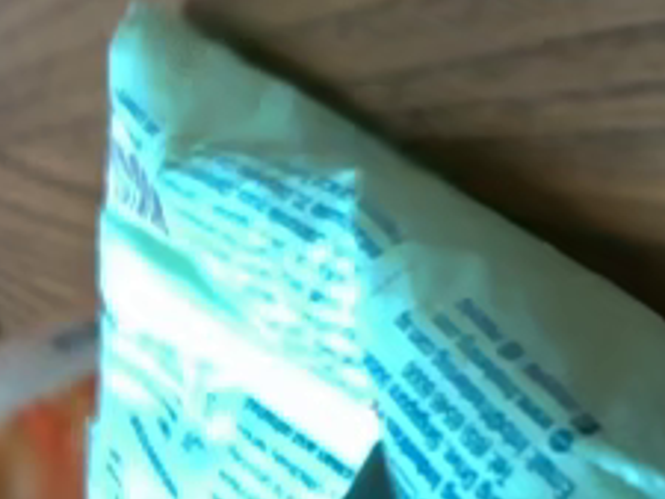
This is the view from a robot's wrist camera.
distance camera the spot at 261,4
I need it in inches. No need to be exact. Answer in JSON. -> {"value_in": 5}
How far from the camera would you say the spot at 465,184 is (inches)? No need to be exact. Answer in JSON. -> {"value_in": 4}
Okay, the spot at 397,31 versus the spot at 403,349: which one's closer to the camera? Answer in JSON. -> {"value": "spot at 403,349"}
